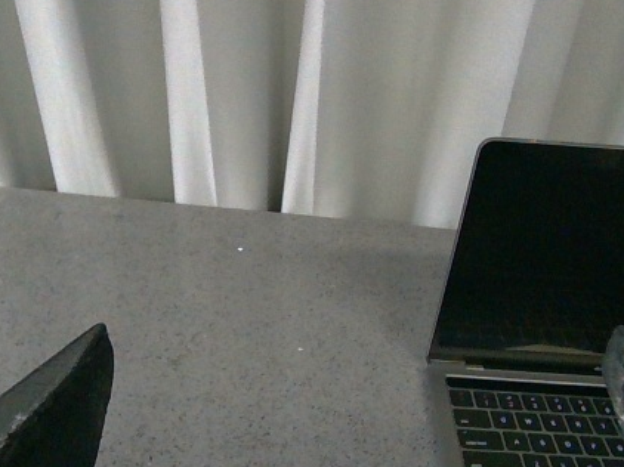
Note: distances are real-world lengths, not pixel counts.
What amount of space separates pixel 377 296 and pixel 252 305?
12.2cm

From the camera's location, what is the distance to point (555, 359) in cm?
48.6

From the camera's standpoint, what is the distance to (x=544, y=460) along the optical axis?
41.9cm

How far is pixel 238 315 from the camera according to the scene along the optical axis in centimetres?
53.7

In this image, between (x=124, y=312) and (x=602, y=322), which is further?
(x=124, y=312)

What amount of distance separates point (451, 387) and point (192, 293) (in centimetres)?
24.9

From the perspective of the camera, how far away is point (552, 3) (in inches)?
20.85

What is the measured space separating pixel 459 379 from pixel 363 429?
0.093m

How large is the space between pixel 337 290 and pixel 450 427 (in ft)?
0.594

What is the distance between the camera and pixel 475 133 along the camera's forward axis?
61.2 centimetres

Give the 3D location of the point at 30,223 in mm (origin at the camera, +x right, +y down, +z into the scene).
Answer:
(-310, -10, 640)

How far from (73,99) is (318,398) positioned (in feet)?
1.321

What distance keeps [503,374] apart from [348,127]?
291mm

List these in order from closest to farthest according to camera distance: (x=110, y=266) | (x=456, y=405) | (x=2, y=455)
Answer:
1. (x=2, y=455)
2. (x=456, y=405)
3. (x=110, y=266)

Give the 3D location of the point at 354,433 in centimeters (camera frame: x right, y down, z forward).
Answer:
(3.1, 14.7, 43.7)

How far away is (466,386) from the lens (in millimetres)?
474

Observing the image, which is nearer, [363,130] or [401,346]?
[401,346]

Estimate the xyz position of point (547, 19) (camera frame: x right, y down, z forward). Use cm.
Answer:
(21.6, -19.5, 53.9)

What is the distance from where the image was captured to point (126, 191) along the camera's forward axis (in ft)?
2.309

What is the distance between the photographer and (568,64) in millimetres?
582

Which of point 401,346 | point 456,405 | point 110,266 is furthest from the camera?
point 110,266

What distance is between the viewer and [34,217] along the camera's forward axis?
0.649 meters

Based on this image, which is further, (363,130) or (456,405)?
(363,130)
